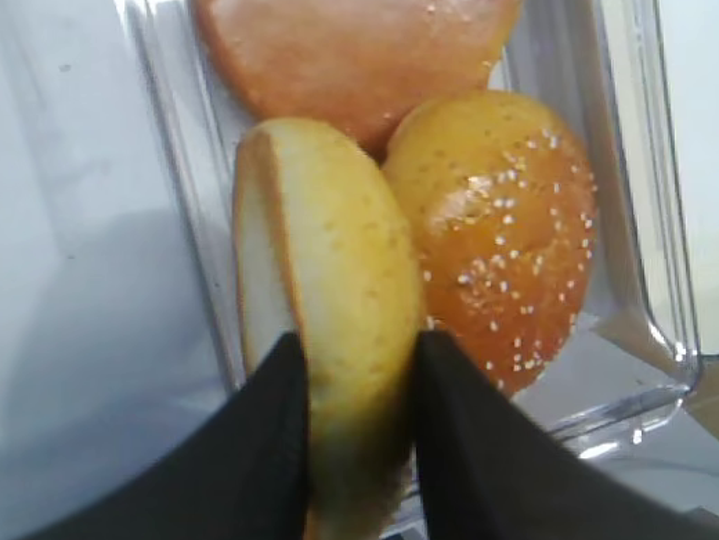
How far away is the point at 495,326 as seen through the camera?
0.161 m

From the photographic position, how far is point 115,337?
0.655ft

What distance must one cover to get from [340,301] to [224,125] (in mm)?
111

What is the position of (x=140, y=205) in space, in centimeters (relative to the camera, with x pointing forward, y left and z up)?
(19.6, 6.3, 1.9)

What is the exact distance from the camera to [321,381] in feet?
0.341

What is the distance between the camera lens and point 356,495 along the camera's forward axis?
0.363 feet

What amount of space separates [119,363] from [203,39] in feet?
0.315

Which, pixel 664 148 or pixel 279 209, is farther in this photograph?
pixel 664 148

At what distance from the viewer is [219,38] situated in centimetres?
17.6

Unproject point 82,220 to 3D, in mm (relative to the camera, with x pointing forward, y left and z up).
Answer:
(192, 78, 14)

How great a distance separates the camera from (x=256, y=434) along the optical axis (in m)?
0.083

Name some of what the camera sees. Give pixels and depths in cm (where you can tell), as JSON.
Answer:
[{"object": "smooth brown bun", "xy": [357, 17], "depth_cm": 18.1}, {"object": "clear bun bin", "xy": [632, 155]}]

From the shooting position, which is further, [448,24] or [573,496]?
[448,24]

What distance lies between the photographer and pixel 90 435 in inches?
7.95

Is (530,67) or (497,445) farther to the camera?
(530,67)

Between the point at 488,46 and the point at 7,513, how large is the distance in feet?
0.634

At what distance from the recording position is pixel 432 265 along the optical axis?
155mm

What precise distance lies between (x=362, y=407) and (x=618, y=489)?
0.044 metres
